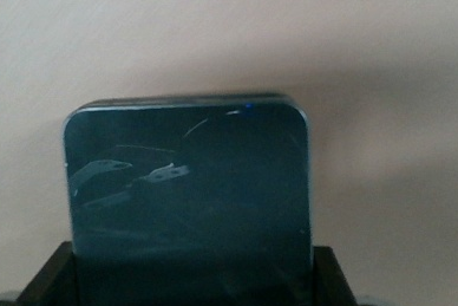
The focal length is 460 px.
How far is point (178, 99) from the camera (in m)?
0.140
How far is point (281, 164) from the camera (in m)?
0.136
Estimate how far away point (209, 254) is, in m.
0.138
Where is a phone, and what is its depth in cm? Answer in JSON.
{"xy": [189, 186], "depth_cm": 13.7}
